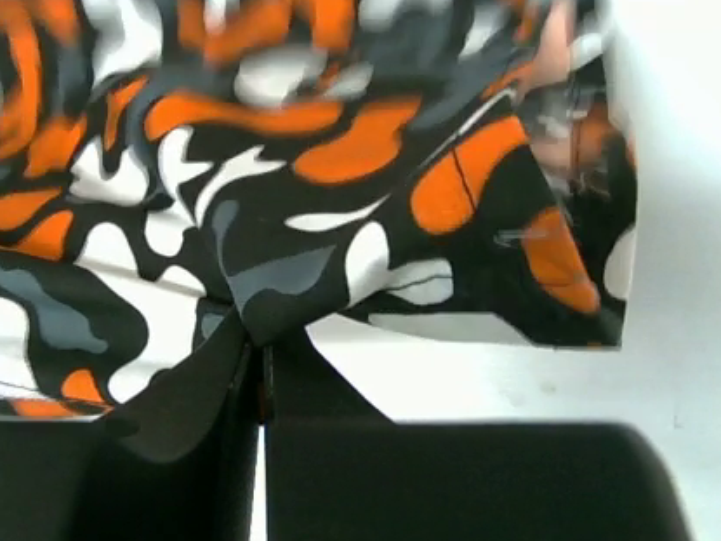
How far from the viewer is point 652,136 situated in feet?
0.86

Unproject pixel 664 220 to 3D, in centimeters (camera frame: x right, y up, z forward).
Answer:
(11.6, 2.0, 27.2)

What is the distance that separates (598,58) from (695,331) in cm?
11.5

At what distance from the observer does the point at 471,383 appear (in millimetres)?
325

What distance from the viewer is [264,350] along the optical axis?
10.8 cm

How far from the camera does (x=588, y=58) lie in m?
0.24

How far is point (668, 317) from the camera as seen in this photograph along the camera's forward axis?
0.932 ft

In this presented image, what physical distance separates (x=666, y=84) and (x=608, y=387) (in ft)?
0.41

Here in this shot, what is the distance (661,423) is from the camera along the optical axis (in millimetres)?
299

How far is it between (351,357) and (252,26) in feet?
0.55

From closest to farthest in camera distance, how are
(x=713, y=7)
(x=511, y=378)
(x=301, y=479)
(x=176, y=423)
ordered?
(x=301, y=479)
(x=176, y=423)
(x=713, y=7)
(x=511, y=378)

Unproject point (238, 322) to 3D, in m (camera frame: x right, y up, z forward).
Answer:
(-0.022, -0.009, 0.122)

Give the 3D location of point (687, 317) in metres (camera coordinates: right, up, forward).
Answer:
(0.128, -0.018, 0.281)

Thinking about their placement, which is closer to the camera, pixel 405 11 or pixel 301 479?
pixel 301 479

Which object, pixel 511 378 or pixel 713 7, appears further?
pixel 511 378

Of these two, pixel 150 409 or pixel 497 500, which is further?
pixel 150 409

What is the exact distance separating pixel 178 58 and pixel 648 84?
0.18 meters

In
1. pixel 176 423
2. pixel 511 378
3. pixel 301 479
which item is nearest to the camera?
pixel 301 479

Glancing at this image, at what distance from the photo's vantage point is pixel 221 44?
0.852ft

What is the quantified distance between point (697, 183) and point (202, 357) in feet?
0.74

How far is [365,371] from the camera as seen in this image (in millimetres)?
343

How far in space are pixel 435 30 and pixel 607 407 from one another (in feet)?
0.58

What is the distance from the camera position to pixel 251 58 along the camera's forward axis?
25.7 centimetres
